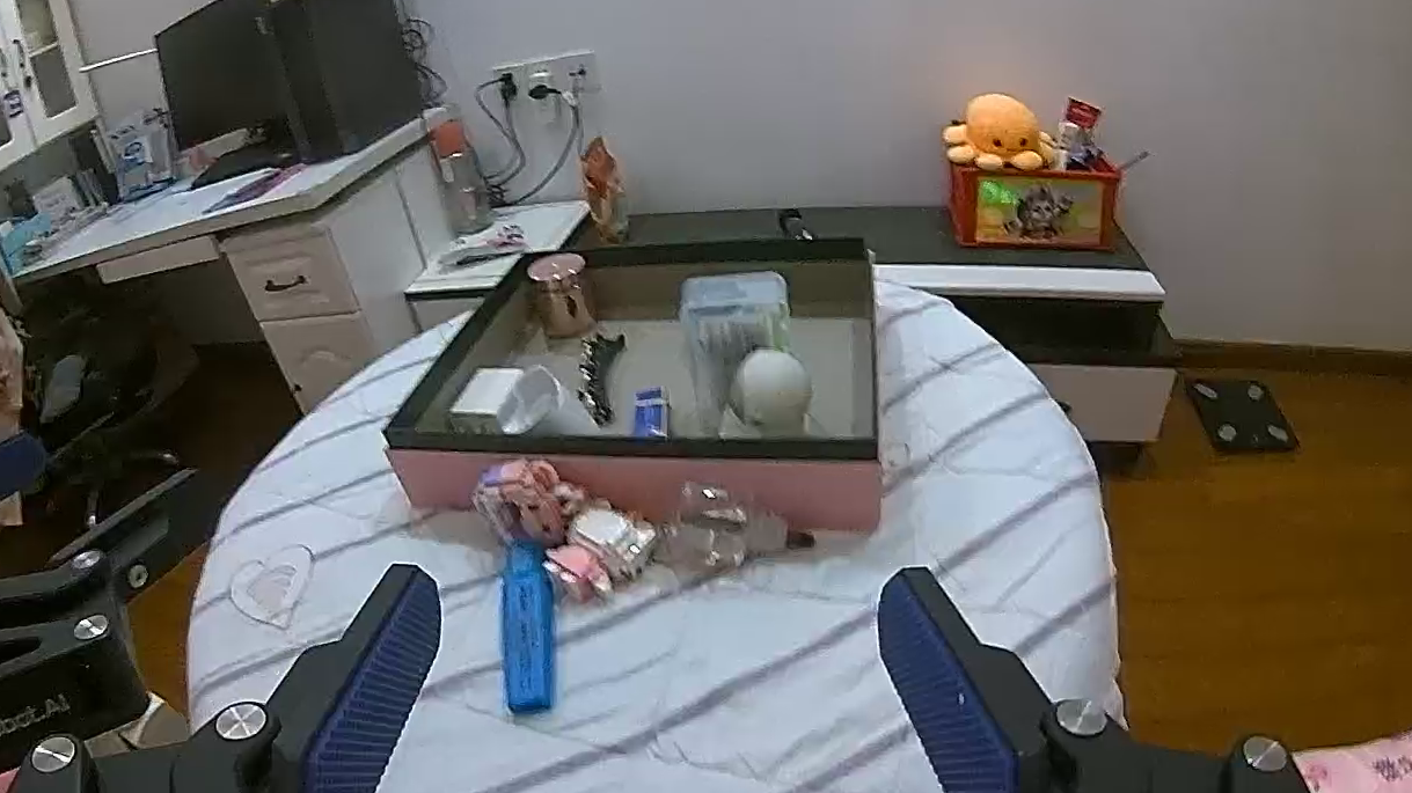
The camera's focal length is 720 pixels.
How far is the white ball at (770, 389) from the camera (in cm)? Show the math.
True span ≈ 4.1 cm
Edges: (733, 379), (810, 400)
Span in pixels = sqrt((810 - 733)^2 + (400 - 379)^2) = 80 px
Depth = focal length * true span / span in pixels = 720 * 4.1 / 80 = 36.9 cm
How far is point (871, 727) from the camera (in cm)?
25.8
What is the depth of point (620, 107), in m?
1.46
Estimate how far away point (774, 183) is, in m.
1.49
